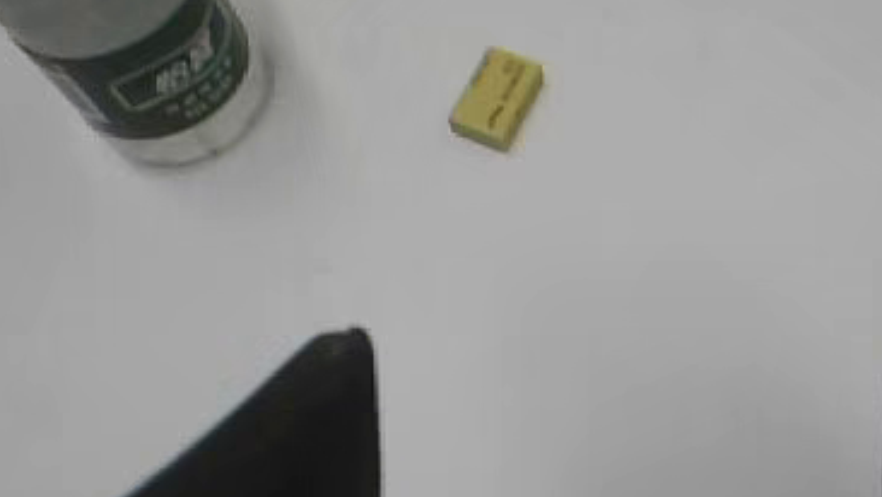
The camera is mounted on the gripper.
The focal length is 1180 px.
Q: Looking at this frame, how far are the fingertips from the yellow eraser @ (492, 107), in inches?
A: 11.2
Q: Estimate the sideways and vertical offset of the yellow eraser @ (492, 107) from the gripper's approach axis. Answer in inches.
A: 1.6 to the left and 2.8 down
